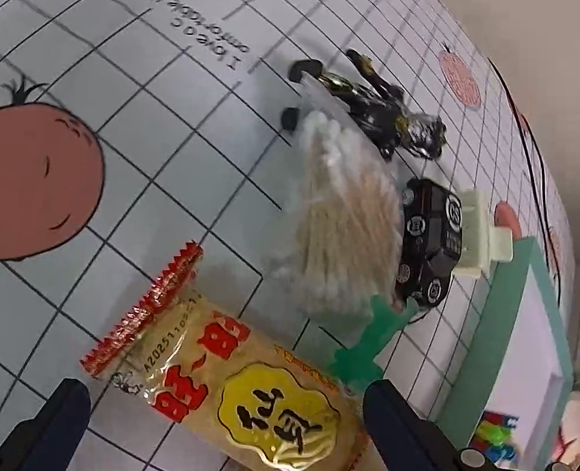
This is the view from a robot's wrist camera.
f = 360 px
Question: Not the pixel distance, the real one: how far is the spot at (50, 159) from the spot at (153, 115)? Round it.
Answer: 4 cm

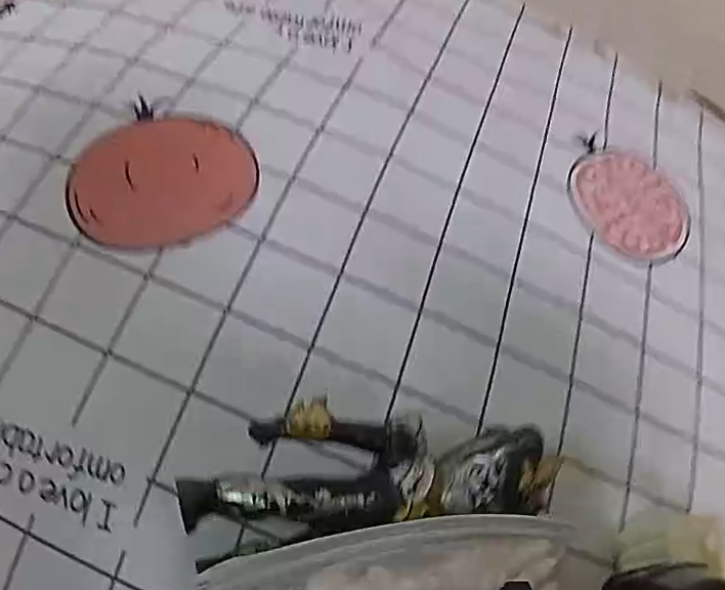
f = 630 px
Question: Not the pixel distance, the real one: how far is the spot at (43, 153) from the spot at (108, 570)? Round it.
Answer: 15 cm

